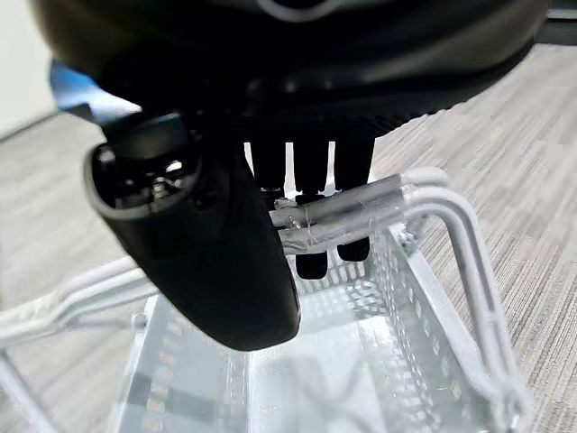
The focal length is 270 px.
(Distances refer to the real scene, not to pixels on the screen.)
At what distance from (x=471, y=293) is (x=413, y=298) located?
0.066 m

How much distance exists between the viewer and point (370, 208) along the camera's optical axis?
0.104 metres

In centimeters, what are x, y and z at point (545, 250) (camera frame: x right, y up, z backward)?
(68.0, -6.4, -71.4)

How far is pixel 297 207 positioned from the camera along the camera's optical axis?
0.337ft

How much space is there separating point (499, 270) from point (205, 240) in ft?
2.858

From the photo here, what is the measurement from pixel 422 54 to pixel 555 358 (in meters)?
0.789

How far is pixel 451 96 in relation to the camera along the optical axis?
6.2 cm

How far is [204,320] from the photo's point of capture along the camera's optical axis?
0.072 metres

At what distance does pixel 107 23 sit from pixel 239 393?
421mm

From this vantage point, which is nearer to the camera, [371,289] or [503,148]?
[371,289]

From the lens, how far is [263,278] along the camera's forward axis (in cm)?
7.0

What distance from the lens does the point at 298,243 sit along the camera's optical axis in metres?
0.104

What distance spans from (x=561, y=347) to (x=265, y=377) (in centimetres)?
63.3

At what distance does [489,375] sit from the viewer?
5.95 inches

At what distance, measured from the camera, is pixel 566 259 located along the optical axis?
683 mm

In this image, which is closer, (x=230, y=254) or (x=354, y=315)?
(x=230, y=254)

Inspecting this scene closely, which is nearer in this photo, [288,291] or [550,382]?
[288,291]

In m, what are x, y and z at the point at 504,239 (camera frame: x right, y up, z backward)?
(0.610, -0.038, -0.767)

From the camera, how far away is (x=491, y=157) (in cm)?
100.0

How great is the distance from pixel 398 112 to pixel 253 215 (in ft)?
0.139

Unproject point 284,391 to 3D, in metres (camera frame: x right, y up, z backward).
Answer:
(-0.005, -0.228, -0.374)

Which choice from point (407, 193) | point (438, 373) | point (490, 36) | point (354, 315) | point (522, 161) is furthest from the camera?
point (522, 161)

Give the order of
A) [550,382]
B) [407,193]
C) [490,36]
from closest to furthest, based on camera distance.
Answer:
[490,36] < [407,193] < [550,382]
